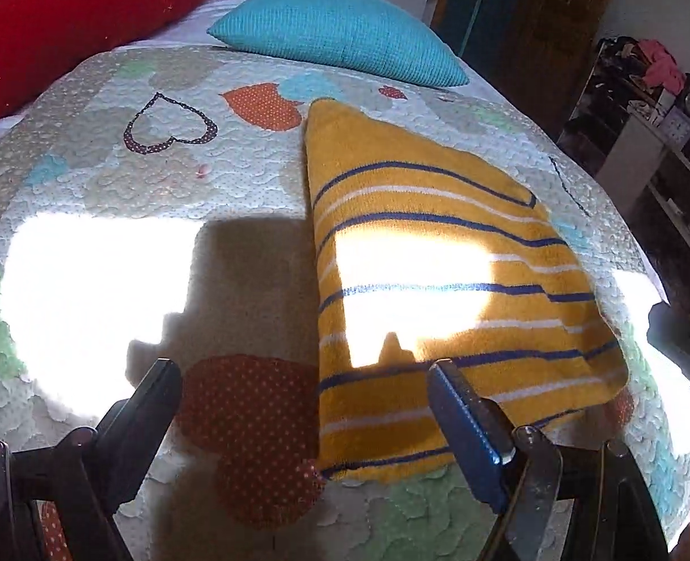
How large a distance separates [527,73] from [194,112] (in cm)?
296.4

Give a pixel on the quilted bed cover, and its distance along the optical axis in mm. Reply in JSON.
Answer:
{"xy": [93, 239], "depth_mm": 202}

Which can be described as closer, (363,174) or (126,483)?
(126,483)

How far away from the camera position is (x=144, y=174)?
0.258m

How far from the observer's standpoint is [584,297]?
0.215 metres

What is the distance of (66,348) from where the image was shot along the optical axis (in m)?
0.152

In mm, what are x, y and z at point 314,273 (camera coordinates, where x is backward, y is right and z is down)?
(-231, -20, -5)

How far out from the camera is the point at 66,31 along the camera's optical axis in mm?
290

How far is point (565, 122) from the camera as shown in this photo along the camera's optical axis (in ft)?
6.305

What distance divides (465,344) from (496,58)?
3494 mm

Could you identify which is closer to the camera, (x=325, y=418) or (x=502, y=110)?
(x=325, y=418)

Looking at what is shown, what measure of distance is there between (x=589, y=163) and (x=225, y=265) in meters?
2.316

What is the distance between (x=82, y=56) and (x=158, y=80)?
0.677 ft

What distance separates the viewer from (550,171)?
0.441 m

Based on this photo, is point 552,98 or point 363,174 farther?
point 552,98

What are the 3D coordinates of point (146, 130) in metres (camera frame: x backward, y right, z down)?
(-0.300, -0.207, -0.159)

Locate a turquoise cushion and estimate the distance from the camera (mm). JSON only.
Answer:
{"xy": [342, 35], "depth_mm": 445}

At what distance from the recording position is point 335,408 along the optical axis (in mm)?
147

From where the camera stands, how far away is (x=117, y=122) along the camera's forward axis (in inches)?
11.63
